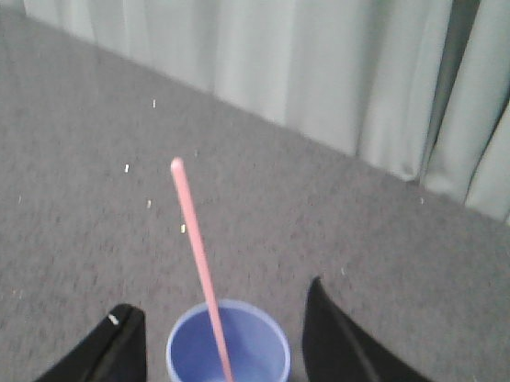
Along where the gripper points, the separation between its tips and the blue cup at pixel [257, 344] is 16.7 cm.
To face the blue cup head-on, the arm should shift in its camera frame down.
In this image, the blue cup sits on the gripper's right.
